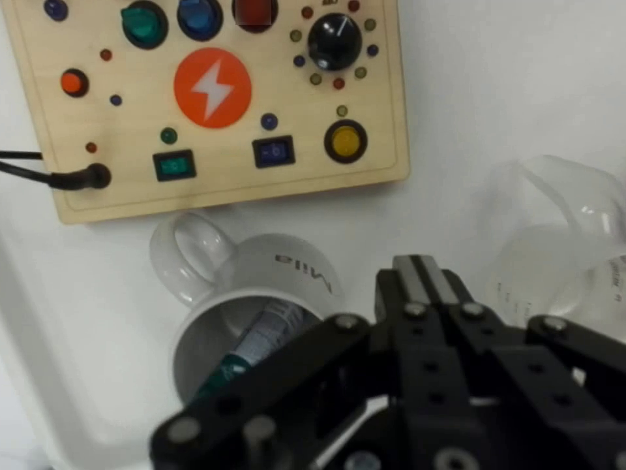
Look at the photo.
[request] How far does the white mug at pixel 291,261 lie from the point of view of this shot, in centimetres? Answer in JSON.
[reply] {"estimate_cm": 25.0}
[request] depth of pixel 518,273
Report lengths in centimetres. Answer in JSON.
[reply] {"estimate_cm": 25.6}
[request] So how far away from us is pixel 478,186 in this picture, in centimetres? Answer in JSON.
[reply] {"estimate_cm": 28.5}
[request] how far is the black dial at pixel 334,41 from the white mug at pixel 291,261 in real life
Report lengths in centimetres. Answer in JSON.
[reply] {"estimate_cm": 11.1}
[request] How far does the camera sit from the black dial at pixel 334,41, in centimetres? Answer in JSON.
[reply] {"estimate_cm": 23.2}
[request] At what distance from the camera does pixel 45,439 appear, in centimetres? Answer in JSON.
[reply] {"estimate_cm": 31.8}
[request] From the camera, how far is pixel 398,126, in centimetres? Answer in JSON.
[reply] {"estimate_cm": 25.0}
